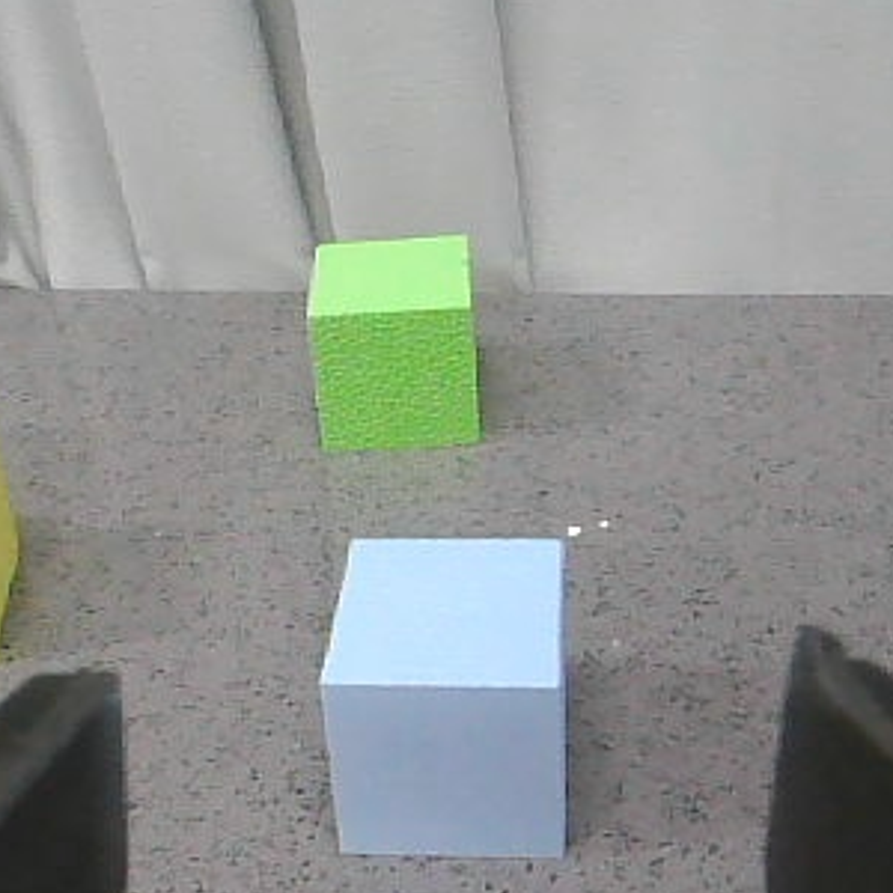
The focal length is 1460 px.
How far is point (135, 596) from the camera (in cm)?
49.3
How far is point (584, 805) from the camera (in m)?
0.400
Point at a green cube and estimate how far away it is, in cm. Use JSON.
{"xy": [388, 308], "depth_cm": 52.7}
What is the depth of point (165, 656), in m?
0.465
